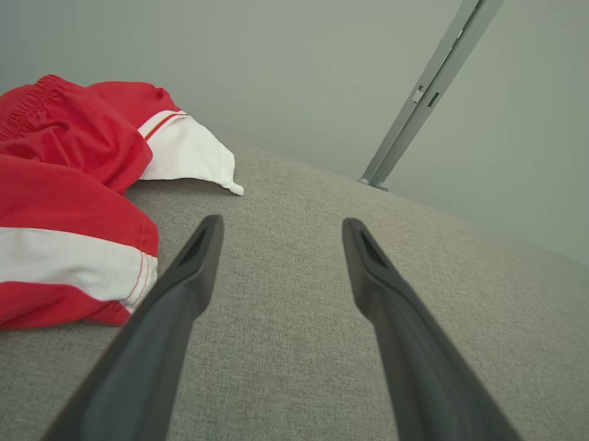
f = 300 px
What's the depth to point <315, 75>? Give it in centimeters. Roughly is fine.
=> 61 centimeters.
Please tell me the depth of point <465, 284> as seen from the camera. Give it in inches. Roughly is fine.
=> 13 inches.
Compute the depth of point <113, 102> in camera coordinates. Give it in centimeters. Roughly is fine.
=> 29 centimeters.
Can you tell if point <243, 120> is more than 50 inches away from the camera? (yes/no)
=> No.
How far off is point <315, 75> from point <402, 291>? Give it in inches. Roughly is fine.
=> 24 inches.
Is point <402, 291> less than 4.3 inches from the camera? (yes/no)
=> Yes.
